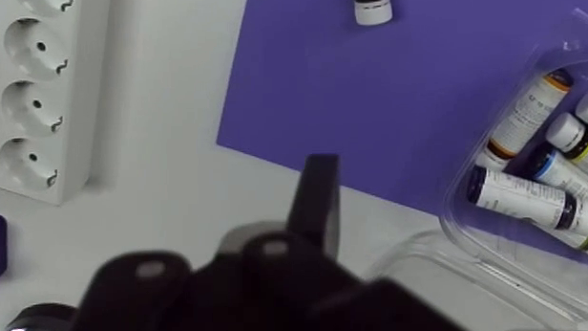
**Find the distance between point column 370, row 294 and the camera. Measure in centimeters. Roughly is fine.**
10 cm from the camera.

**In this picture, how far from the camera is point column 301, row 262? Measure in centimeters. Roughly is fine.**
Roughly 11 cm from the viewpoint.

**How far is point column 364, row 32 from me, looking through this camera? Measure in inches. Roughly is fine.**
Looks like 17 in.

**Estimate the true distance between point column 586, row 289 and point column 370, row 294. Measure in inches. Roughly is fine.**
Around 17 in, point to point.

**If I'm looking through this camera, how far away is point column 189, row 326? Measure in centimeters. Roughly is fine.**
That's 11 cm.

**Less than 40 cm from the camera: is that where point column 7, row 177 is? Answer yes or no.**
no

